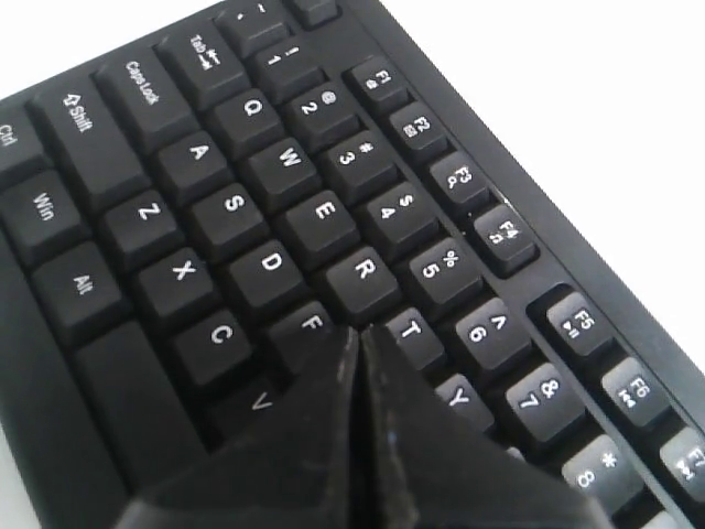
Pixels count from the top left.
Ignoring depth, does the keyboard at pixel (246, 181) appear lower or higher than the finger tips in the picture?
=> higher
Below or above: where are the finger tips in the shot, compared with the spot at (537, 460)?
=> above
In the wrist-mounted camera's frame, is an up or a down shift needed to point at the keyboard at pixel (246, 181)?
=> up
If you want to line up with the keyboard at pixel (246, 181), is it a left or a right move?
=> left
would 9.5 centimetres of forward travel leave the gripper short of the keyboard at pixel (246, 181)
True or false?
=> false
